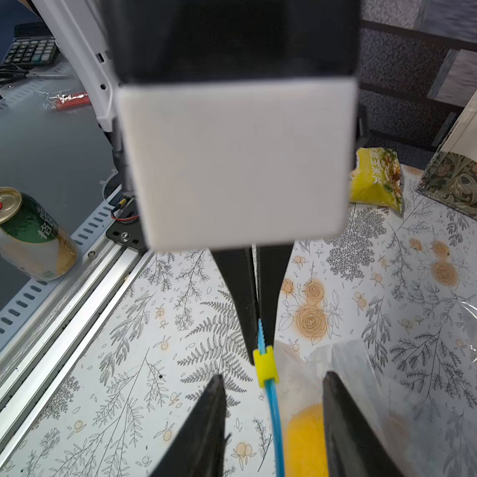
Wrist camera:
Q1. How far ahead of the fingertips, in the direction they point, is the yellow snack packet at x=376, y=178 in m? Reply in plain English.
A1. 0.389 metres along the approach axis.

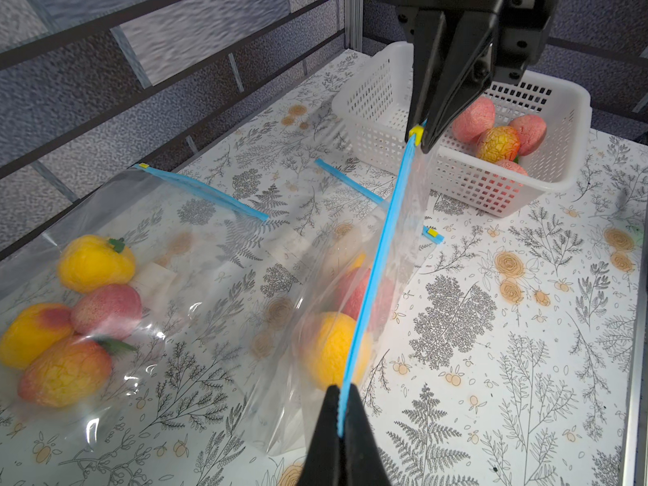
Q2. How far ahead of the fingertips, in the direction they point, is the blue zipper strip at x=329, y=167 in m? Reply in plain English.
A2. 0.439 metres along the approach axis.

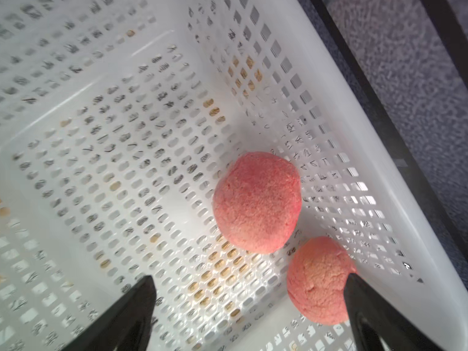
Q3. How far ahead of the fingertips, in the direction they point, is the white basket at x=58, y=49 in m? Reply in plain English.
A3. 0.115 metres along the approach axis.

